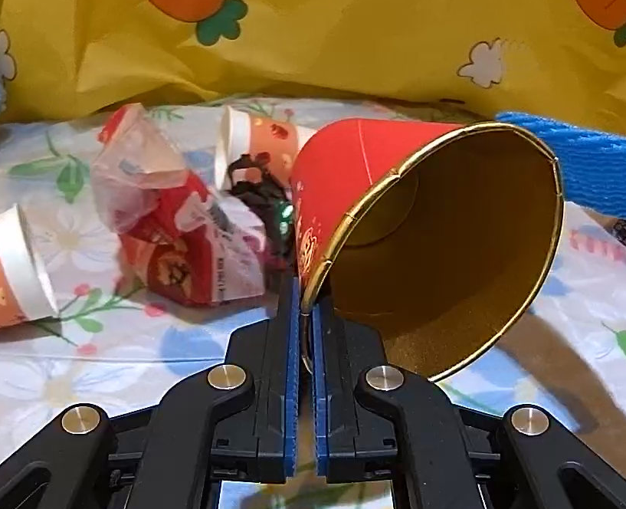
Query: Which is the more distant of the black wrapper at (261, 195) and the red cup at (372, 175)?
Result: Probably the black wrapper.
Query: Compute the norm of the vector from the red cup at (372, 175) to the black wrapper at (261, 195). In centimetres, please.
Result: I'd say 15.5 cm.
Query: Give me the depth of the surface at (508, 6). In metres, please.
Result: 0.443 m from the camera.
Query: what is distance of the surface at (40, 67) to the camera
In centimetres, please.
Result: I'd estimate 37.5 cm.
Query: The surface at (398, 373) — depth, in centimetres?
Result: 8.4 cm.
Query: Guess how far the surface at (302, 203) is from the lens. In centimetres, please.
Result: It's roughly 13.4 cm from the lens.
